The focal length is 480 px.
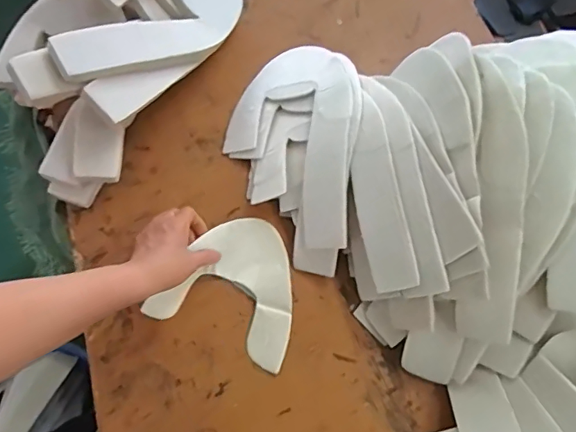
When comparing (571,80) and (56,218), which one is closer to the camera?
(571,80)

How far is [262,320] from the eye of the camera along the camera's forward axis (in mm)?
594

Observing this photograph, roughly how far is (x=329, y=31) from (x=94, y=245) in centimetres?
48.3

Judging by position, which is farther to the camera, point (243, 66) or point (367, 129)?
point (243, 66)

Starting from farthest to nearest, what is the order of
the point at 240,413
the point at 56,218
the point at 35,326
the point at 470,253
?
the point at 56,218 → the point at 240,413 → the point at 470,253 → the point at 35,326

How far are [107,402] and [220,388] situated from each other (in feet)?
0.43

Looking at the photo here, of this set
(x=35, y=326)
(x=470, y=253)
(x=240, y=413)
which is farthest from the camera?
(x=240, y=413)

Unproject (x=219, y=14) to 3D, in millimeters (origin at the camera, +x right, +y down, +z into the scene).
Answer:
(-102, -299, 720)

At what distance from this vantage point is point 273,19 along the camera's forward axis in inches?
30.59

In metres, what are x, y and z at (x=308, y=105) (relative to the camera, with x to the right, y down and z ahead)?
(0.028, -0.151, 0.664)

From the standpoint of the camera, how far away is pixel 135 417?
1.819 feet

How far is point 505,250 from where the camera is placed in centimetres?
49.9

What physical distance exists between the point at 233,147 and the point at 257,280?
0.20 m

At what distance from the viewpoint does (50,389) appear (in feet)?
3.47

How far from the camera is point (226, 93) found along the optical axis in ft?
2.37

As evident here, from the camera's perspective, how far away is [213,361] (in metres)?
0.58

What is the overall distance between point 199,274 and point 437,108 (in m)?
0.35

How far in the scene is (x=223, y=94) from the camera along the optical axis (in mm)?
723

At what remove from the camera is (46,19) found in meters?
0.69

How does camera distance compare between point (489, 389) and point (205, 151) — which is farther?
point (205, 151)

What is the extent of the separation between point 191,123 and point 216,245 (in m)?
0.19

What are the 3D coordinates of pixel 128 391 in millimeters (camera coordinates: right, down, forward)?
(-188, 205, 567)

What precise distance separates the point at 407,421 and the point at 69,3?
27.88 inches
